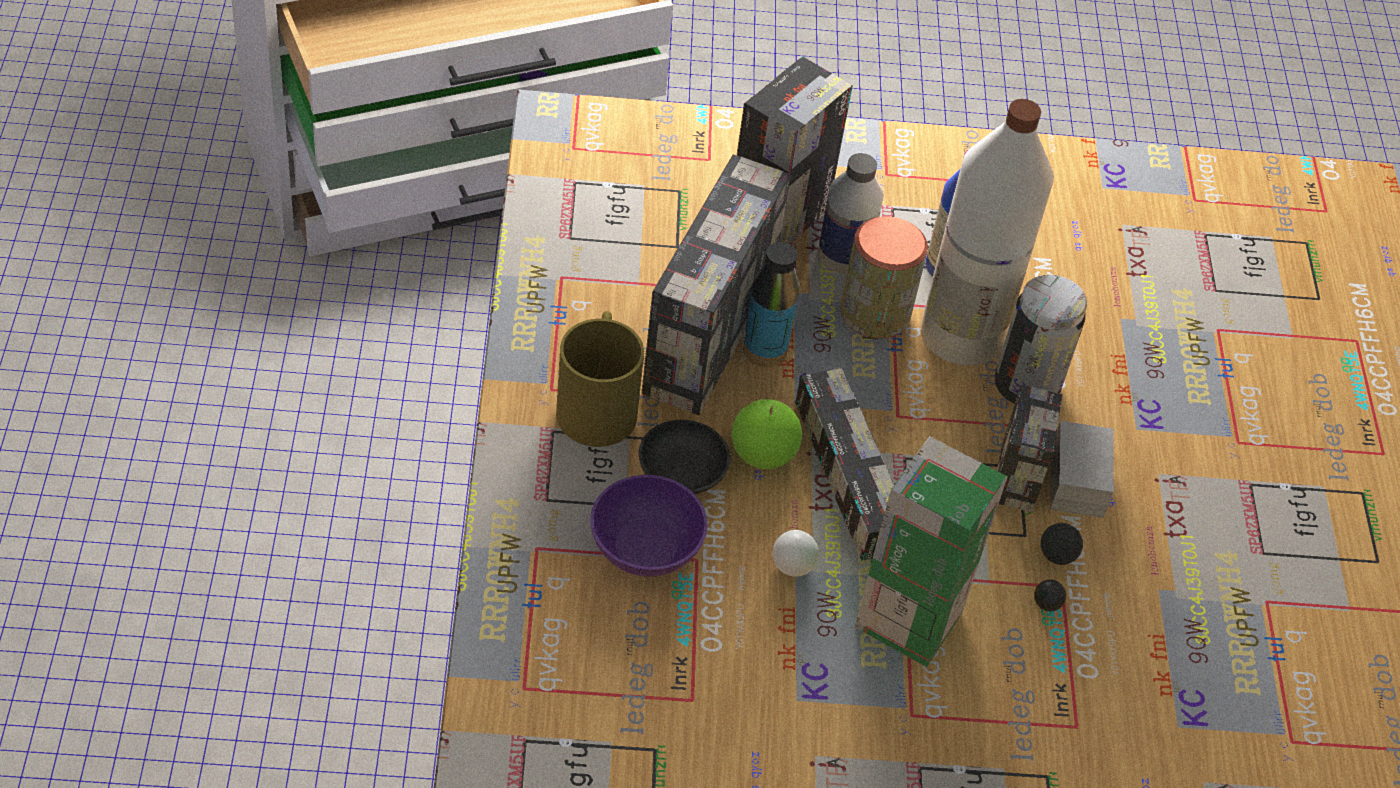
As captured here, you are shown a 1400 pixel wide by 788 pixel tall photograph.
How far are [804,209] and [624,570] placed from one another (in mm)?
497

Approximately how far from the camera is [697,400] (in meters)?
2.061

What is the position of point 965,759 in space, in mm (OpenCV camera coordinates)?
(233, 321, 1854)

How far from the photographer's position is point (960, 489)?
1.780 m

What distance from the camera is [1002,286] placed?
206.5 centimetres

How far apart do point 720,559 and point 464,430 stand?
1282mm

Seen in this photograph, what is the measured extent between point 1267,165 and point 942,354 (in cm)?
51.1

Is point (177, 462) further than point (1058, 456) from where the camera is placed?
Yes

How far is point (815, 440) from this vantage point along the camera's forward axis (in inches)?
80.90

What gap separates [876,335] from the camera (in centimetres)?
215.7

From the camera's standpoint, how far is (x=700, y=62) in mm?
3777

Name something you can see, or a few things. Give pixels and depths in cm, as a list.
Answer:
- block [1082, 469]: 202.4 cm
- ball [1050, 595]: 194.3 cm

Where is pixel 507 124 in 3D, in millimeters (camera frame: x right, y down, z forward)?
(-285, -399, 3121)

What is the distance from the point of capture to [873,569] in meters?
1.859

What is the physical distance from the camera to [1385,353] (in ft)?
7.273

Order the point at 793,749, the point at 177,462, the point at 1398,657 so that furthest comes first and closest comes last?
the point at 177,462 → the point at 1398,657 → the point at 793,749

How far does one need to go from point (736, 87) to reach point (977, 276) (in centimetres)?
175.5
